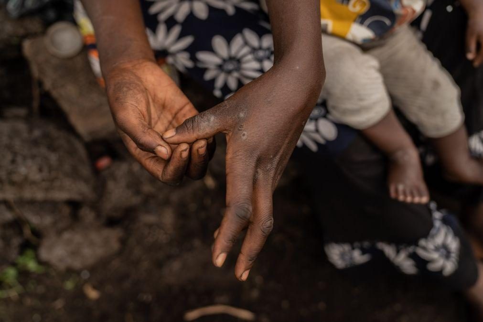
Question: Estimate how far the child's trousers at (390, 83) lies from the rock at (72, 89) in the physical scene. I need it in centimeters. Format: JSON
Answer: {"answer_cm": 56.4}

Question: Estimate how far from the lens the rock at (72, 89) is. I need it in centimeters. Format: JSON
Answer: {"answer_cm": 118.7}

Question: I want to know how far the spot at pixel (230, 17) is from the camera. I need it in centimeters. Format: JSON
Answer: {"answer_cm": 94.8}

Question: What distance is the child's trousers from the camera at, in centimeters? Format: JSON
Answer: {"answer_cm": 104.8}

